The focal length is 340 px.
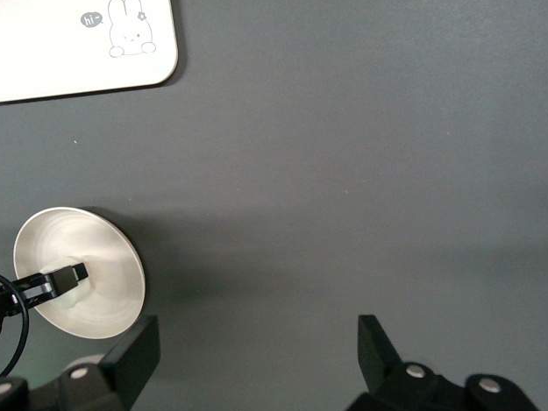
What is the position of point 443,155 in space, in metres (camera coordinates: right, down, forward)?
(0.187, -0.055, 0.373)

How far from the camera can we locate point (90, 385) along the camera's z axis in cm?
10.2

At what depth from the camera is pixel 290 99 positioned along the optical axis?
38.3 centimetres

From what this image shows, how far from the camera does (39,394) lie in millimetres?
105

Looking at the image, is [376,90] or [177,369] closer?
[376,90]

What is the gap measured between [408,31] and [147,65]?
28.9 cm

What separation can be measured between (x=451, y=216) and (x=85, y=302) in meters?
0.52

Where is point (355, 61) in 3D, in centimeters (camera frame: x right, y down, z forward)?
(8.7, -15.4, 36.2)

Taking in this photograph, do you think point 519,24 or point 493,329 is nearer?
point 519,24

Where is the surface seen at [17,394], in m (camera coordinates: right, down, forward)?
(-0.075, 0.055, 0.098)

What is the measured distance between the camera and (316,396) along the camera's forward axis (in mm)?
488

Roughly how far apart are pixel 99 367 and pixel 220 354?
1.364 ft

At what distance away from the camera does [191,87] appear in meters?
0.40

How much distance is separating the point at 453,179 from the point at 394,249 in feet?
0.34

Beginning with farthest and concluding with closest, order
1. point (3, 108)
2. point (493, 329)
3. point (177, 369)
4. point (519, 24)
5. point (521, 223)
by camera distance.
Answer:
point (177, 369), point (3, 108), point (493, 329), point (521, 223), point (519, 24)

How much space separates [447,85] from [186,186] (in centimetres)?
32.1

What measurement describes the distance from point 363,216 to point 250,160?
151mm

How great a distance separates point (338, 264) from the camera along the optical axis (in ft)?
1.40

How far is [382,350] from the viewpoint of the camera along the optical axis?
4.65 inches

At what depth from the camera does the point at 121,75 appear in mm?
401

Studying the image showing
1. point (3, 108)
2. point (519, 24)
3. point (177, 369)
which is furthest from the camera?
point (177, 369)

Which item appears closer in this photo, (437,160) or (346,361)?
(437,160)

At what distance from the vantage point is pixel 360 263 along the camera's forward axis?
42.2 centimetres
